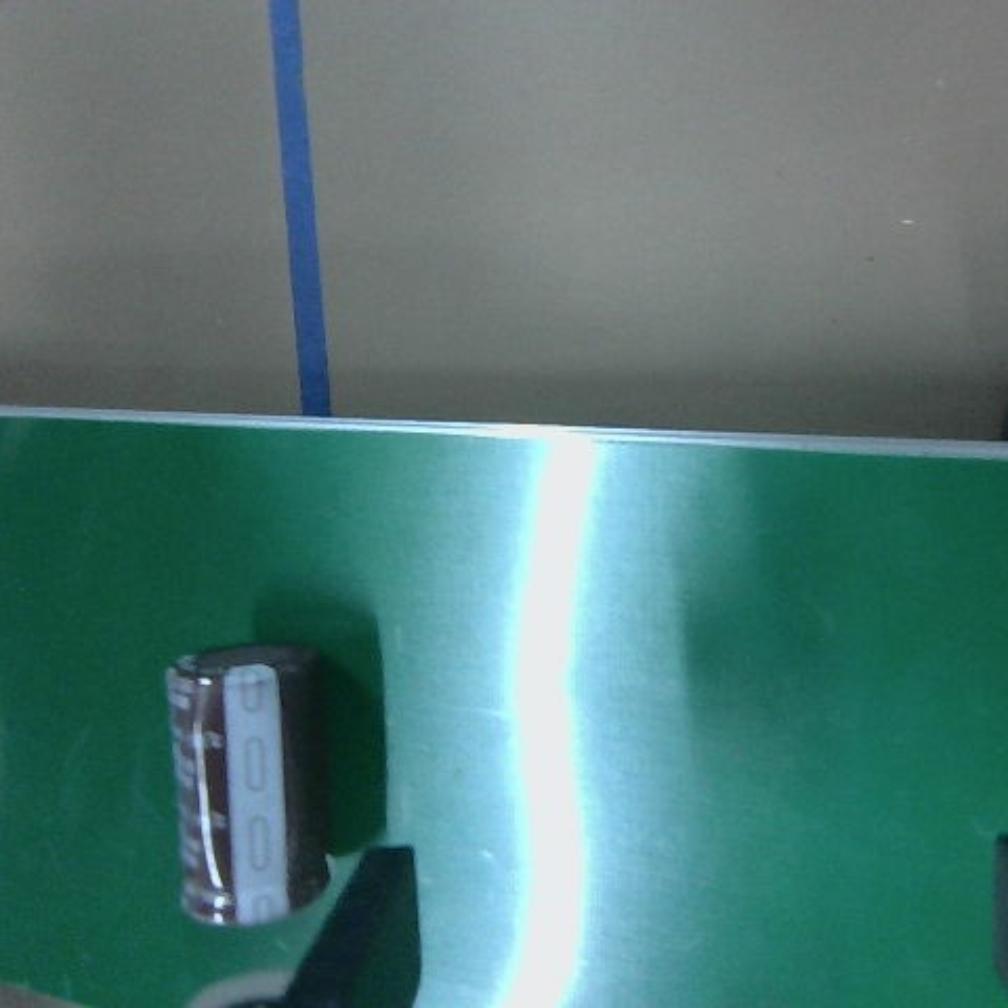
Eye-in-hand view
Q: The capacitor at (246, 704), length end to end?
A: approximately 58 mm
Q: How far is the capacitor at (246, 704) from where the picture was taken?
A: approximately 198 mm
